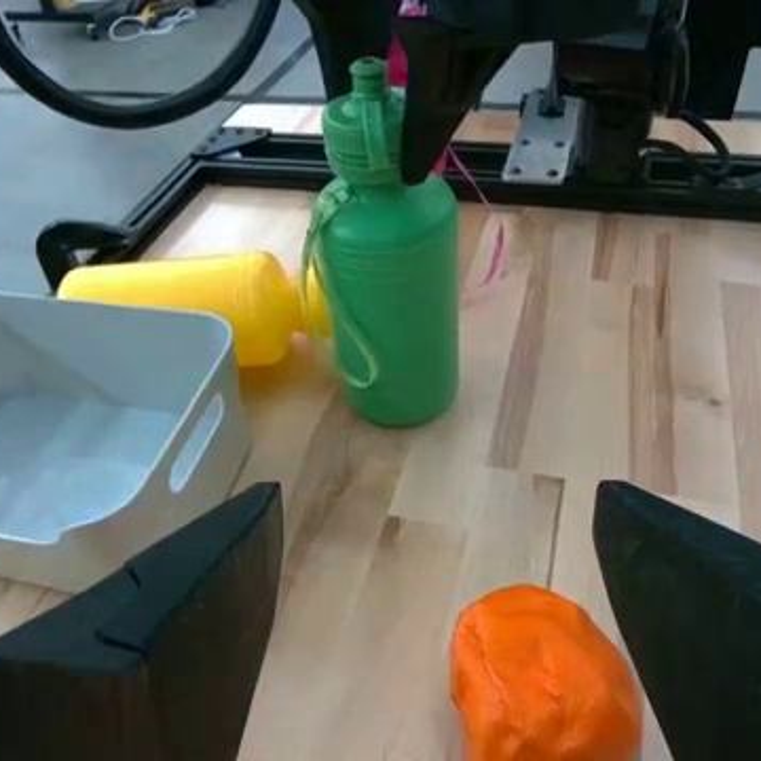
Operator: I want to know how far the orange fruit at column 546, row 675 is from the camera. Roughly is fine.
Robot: 23 cm, roughly.
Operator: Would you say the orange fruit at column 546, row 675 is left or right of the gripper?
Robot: Going by the photo, right.
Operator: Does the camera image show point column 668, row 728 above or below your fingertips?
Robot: In the camera image, point column 668, row 728 is below the fingertips.
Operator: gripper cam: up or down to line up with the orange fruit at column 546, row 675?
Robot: Down, in its own frame.
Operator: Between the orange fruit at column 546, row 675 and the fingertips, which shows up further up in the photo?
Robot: The fingertips are further up in the photo.
